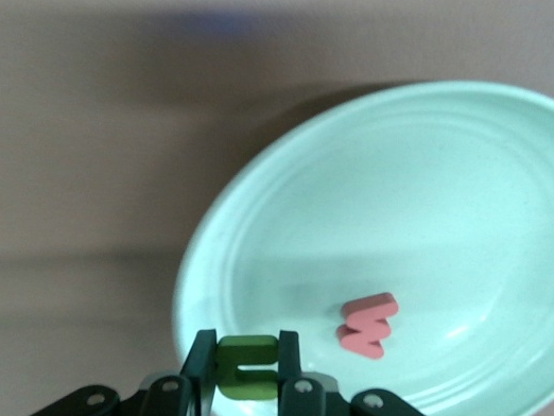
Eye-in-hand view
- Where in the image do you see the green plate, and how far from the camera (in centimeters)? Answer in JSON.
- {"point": [433, 173], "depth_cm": 16.6}
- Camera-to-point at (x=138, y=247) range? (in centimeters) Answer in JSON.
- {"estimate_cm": 17.7}
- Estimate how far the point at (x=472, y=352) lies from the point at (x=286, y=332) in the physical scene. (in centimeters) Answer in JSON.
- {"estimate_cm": 11.4}
